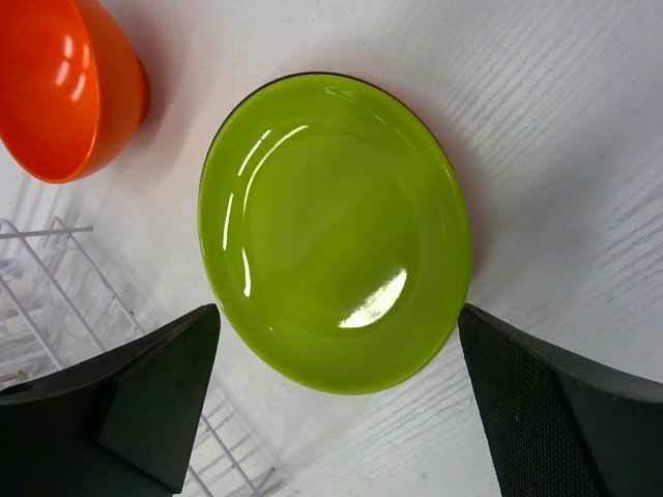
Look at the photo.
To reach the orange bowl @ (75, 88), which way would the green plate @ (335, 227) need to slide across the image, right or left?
left
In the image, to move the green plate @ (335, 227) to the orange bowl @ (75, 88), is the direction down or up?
up
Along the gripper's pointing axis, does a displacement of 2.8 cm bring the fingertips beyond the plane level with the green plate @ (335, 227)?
no
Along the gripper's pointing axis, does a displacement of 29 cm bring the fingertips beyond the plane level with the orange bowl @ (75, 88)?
yes
